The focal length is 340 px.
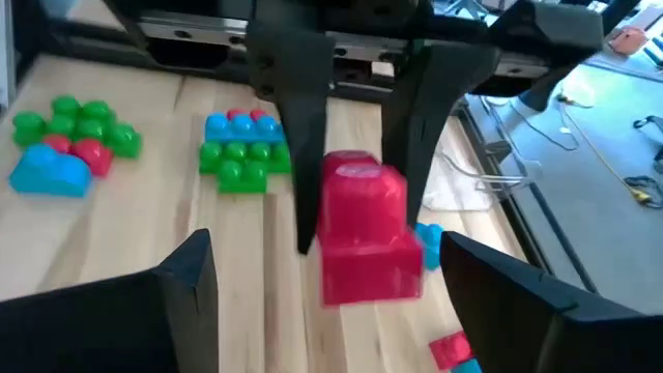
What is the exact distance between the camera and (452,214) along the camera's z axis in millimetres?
537

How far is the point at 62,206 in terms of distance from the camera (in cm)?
36.9

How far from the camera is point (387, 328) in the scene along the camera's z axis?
0.396 metres

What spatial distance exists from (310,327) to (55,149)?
34.1 cm

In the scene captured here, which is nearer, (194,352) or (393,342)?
(194,352)

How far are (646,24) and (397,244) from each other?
214.94 inches

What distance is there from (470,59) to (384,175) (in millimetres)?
54

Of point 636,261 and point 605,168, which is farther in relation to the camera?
point 605,168

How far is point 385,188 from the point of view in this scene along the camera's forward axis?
0.364ft

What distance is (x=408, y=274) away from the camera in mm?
120

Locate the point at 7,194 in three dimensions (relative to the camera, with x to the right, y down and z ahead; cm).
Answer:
(-35.7, 0.8, 36.0)

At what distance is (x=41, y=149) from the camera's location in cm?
34.2

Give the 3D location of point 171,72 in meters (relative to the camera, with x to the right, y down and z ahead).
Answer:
(-0.269, -0.186, 0.540)

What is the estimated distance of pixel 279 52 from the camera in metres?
0.111

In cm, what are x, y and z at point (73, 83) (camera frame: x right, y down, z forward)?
(-37.5, -14.7, 47.1)

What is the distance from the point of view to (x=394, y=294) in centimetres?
12.3

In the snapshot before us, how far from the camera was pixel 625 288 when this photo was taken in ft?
5.898

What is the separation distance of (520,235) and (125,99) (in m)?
0.641

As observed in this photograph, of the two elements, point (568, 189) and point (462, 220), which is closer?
point (462, 220)

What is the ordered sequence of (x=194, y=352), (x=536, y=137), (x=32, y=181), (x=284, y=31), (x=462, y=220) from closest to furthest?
1. (x=194, y=352)
2. (x=284, y=31)
3. (x=32, y=181)
4. (x=462, y=220)
5. (x=536, y=137)

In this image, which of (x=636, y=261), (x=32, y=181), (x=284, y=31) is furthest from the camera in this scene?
(x=636, y=261)

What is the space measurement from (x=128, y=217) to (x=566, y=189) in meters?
2.485

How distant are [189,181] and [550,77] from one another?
407mm
